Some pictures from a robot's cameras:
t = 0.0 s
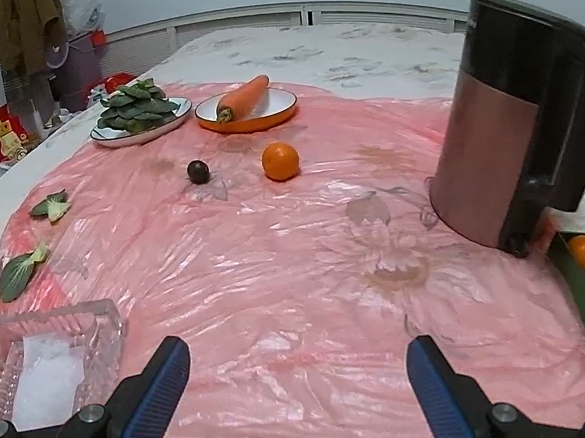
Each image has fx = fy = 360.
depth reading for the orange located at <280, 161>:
397 mm.
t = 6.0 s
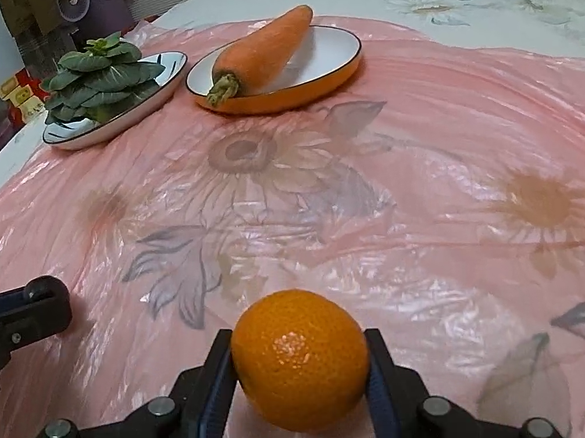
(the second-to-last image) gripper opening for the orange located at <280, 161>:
44 mm.
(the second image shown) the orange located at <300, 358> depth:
88 mm.
